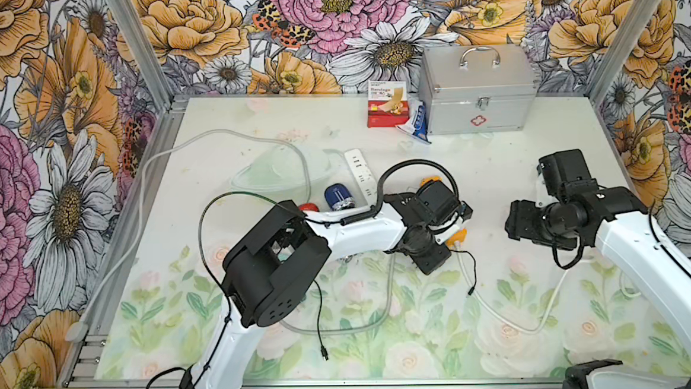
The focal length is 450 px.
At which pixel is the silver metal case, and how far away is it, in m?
(486, 87), 1.049 m
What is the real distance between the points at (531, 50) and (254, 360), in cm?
95.5
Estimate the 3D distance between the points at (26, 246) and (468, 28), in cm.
100.6
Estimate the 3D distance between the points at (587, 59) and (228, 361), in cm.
109.5
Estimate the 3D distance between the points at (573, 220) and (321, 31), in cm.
74.0
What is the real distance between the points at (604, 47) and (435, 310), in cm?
79.6
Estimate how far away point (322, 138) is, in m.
1.154
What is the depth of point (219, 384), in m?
0.616
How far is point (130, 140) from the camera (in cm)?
110.7
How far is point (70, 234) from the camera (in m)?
0.870
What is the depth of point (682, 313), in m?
0.463
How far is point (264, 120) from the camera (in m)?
1.206
